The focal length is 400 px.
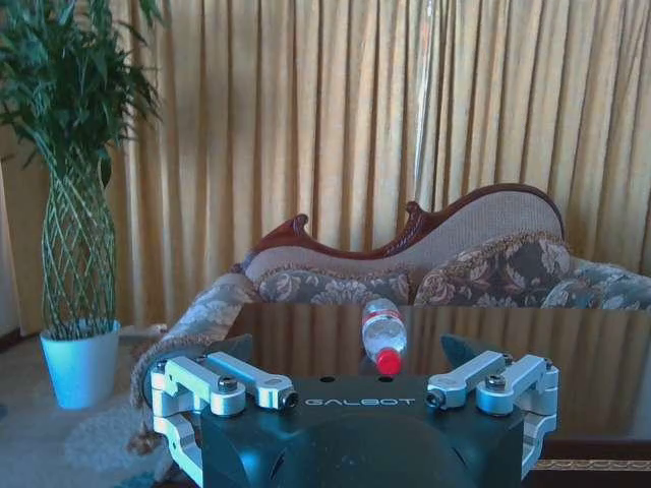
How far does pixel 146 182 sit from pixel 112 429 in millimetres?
1429

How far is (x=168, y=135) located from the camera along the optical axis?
243.0 centimetres

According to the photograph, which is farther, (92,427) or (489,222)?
(489,222)

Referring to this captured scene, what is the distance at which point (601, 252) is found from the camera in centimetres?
270.8

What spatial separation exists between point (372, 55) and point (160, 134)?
1373mm

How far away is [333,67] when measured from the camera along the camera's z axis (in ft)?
7.88

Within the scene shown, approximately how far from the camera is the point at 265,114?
244.3 cm

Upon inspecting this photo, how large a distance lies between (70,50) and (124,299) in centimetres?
150.7

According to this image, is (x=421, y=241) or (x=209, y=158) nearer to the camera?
(x=421, y=241)

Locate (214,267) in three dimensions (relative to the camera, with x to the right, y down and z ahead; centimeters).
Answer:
(-73.4, 11.9, 260.9)

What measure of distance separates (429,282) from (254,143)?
1381mm

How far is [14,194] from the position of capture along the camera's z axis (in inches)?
94.40

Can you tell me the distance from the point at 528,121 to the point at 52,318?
2.88m

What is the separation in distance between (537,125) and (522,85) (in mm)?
268

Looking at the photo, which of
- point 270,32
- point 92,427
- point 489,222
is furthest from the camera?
point 270,32

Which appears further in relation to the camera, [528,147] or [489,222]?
[528,147]

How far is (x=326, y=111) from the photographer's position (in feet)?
8.03

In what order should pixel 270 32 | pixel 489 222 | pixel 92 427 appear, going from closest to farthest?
pixel 92 427
pixel 489 222
pixel 270 32

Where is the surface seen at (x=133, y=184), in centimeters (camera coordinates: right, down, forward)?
(-118.9, -40.2, 245.5)

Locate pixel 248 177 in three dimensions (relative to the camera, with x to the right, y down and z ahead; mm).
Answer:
(-491, -453, 2513)

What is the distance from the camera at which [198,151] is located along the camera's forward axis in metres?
2.46

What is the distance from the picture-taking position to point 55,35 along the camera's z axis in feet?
5.13

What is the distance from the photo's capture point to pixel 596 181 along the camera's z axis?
260.3 centimetres
